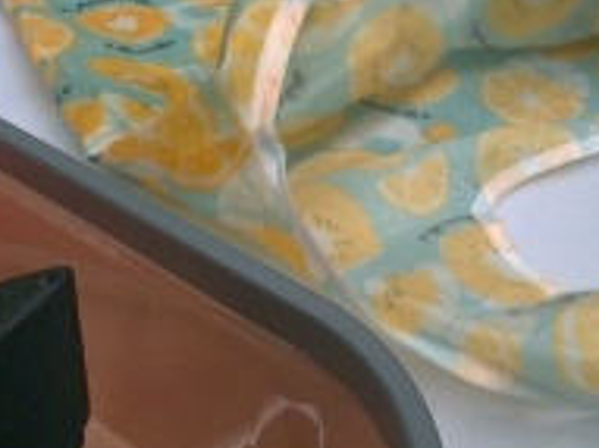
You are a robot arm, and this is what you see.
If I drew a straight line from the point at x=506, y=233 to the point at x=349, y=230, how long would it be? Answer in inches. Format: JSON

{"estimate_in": 2.3}

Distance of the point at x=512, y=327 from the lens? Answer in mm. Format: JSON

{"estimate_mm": 199}

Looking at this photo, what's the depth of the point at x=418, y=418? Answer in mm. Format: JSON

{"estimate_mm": 96}

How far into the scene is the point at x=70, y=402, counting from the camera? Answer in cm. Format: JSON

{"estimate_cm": 8.3}

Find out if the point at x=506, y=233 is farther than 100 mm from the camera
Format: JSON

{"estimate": true}

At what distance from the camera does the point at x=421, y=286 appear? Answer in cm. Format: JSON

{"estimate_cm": 22.3}

